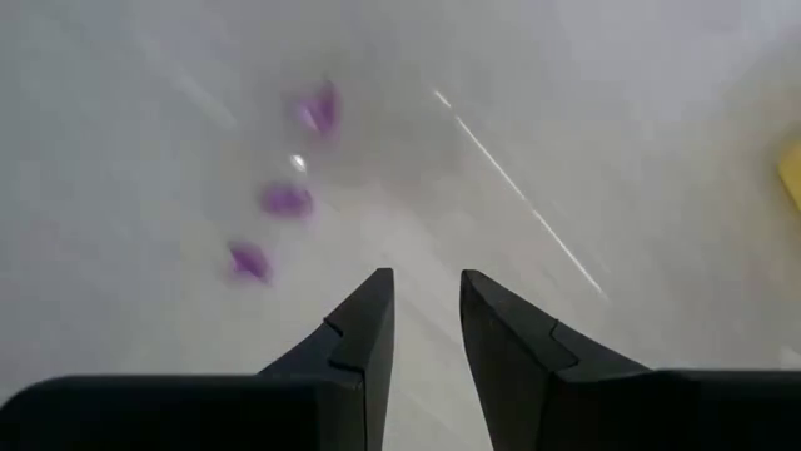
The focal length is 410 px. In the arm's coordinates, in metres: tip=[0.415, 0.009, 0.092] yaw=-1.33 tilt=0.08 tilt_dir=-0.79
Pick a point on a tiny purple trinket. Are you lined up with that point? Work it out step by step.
Tiny purple trinket: pixel (284, 198)
Spot straight below the gripper: (408, 202)
Gap right in the image ~ -0.058 m
Gap up in the image ~ 0.004 m
Image right, in the arm's axes = (cos(yaw), sin(yaw)) = (cos(-1.33), sin(-1.33)) = (0.238, -0.971)
Image up, in the arm's axes = (-sin(yaw), cos(yaw)) = (0.971, 0.238)
Move = gap right * image right + gap up * image up = -0.058 * (0.238, -0.971) + 0.004 * (0.971, 0.238) = (-0.010, 0.057) m
Target = tip + move = (0.415, 0.009) + (-0.010, 0.057) = (0.405, 0.066) m
Length of the move = sqrt((-0.010)**2 + 0.057**2) = 0.058 m
Lined up (within 0.02 m)? 0.058 >= 0.02, so no
